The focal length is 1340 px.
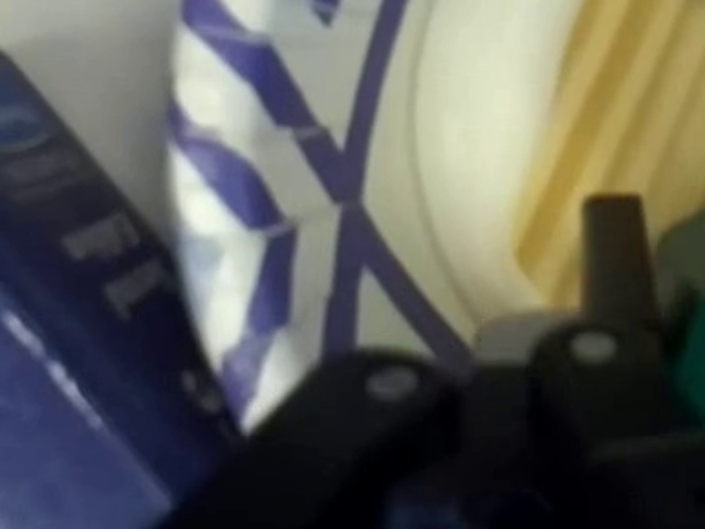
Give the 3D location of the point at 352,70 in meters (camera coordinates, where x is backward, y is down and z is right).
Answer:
(-0.172, -0.025, 0.000)

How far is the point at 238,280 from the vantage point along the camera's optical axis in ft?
0.521

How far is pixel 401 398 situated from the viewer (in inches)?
4.64

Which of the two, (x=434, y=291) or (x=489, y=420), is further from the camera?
(x=434, y=291)

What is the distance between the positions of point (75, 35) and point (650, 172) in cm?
8.4

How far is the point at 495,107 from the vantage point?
18.4cm

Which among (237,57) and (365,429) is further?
(237,57)

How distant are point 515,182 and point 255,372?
0.048 m

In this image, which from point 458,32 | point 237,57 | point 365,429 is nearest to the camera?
point 365,429

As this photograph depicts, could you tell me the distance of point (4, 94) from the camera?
183 millimetres

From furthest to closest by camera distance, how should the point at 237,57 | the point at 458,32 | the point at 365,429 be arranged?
the point at 458,32, the point at 237,57, the point at 365,429

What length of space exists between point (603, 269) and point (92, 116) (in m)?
0.088

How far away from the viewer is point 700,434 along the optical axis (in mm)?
105

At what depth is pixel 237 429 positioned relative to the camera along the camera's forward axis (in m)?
0.169

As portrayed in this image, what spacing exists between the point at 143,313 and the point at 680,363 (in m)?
0.069

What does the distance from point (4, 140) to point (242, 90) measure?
0.118ft

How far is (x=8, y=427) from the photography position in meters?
0.162

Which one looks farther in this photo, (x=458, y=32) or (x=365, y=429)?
(x=458, y=32)

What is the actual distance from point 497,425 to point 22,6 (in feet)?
0.354

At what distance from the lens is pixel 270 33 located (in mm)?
156

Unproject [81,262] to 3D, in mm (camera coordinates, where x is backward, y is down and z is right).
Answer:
(-170, -1, -32)

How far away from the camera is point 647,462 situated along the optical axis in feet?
0.329

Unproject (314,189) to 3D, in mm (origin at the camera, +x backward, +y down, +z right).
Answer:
(-167, -9, -4)
